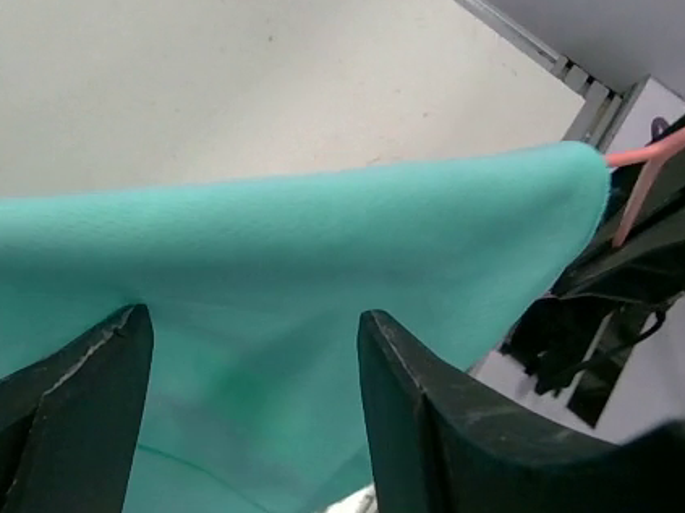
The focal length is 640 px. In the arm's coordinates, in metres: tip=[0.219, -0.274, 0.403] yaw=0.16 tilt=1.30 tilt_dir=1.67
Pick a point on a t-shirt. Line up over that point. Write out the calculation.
T-shirt: at (256, 245)
Where the gripper would land: (237, 350)
Offset right in the image ≈ -0.001 m
Offset up in the image ≈ 0.014 m
Image right, in the arm's axes = (cos(yaw), sin(yaw)) = (cos(0.16), sin(0.16)) = (0.987, 0.159)
Image up, in the arm's axes = (-sin(yaw), cos(yaw)) = (-0.159, 0.987)
Move = offset right × image right + offset up × image up = -0.001 × (0.987, 0.159) + 0.014 × (-0.159, 0.987) = (-0.003, 0.014) m
Goal = tip + move = (0.219, -0.274) + (-0.003, 0.014) = (0.216, -0.260) m
Length of the move = √((-0.003)² + 0.014²) = 0.014 m
Lined up before moving (within 0.02 m)? 0.014 < 0.02, so yes
